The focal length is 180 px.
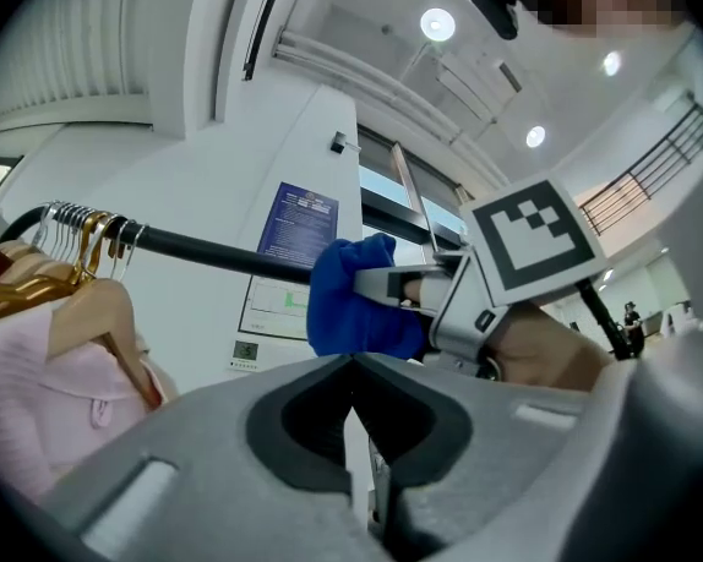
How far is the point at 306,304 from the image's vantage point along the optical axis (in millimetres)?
617

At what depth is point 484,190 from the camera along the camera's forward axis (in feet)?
10.968

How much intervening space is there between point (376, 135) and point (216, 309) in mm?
3135

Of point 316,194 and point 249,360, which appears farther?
point 316,194

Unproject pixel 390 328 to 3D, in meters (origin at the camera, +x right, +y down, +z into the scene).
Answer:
(0.034, 0.043, 0.160)

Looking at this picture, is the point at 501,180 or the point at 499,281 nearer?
the point at 499,281

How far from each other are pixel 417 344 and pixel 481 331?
3.01 inches

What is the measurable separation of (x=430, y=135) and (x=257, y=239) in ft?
11.544

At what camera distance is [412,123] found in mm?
2332

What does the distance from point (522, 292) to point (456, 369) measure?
6.5cm

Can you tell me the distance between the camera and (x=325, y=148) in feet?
3.350

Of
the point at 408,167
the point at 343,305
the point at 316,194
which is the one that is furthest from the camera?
the point at 408,167

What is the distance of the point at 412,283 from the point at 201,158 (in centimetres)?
104.9

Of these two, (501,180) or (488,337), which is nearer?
(488,337)

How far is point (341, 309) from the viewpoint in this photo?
0.163 metres

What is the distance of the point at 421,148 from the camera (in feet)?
8.556

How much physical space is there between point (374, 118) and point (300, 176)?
7.909ft

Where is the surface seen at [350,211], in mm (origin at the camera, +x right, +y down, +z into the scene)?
(-3, -354, 894)

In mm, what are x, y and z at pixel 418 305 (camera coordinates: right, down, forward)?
(49, 18, 131)

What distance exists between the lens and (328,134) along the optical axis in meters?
1.129

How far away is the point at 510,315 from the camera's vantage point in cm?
8.4

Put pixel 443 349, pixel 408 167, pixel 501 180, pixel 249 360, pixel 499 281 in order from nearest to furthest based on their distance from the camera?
pixel 499 281 → pixel 443 349 → pixel 249 360 → pixel 408 167 → pixel 501 180

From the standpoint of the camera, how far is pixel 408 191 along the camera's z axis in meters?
2.023
